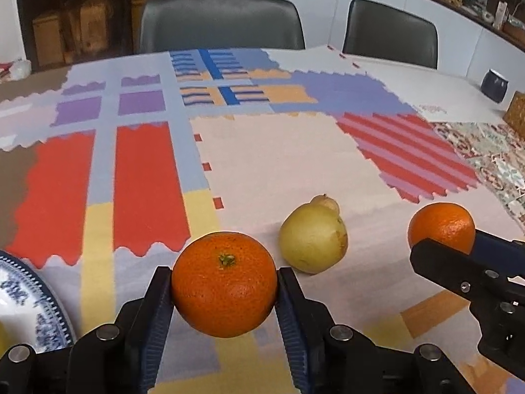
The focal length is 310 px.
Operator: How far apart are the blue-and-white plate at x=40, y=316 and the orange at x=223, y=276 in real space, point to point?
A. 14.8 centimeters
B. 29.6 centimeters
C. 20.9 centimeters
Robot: A. 14.8 centimeters
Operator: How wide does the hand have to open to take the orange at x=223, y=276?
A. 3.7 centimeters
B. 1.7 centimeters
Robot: A. 3.7 centimeters
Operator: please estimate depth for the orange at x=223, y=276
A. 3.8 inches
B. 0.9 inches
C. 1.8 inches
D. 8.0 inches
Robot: A. 3.8 inches
